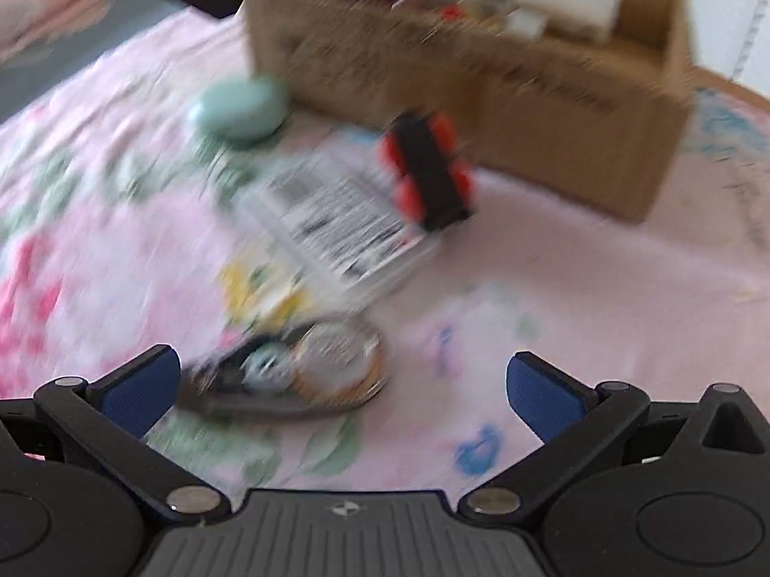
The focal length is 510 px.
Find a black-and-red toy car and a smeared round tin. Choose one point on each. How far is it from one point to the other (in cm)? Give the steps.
Black-and-red toy car: at (429, 170), depth ≈ 20.5 cm
Smeared round tin: at (334, 361), depth ≈ 18.1 cm
Difference across the image ≈ 8.2 cm
Depth difference = 20.5 - 18.1 = 2.4 cm
Straight-line distance = sqrt(difference across the image^2 + depth difference^2) = sqrt(8.2^2 + 2.4^2) = 8.5 cm
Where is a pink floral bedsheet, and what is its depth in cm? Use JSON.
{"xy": [602, 285], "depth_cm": 21.3}
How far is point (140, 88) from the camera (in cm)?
34.1
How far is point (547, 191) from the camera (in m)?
0.25
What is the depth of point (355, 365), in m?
0.18
